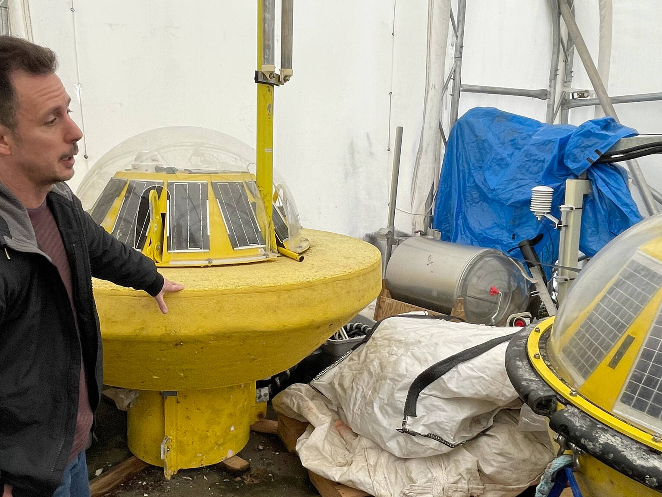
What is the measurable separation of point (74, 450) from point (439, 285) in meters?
2.91

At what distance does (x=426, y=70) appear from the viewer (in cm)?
476

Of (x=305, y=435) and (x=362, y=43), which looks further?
(x=362, y=43)

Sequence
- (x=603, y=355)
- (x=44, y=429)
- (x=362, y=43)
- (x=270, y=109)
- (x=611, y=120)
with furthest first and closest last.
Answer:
(x=362, y=43)
(x=611, y=120)
(x=270, y=109)
(x=603, y=355)
(x=44, y=429)

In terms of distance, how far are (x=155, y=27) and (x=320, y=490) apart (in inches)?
123

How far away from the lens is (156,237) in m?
1.84

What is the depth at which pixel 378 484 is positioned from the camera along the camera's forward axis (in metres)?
2.08

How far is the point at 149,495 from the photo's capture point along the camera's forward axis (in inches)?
85.0

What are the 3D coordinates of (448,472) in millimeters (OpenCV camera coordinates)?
(473, 909, 2083)

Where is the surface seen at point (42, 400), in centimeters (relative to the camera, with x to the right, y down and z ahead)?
(-60, 31, 99)

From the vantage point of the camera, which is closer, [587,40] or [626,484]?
[626,484]

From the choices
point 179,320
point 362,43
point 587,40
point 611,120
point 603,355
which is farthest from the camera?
point 587,40

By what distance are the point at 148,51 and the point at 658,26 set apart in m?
5.11

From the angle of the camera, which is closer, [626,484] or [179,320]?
[626,484]

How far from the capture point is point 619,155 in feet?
11.2

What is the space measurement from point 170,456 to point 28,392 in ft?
4.40

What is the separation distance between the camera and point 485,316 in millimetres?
3742

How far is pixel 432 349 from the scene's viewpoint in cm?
219

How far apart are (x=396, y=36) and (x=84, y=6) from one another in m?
2.71

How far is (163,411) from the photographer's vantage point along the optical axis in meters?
2.16

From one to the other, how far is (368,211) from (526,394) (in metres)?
3.59

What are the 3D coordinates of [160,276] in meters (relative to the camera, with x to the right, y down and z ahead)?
(-0.53, 0.09, 1.52)

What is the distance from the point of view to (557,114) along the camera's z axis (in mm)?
6019
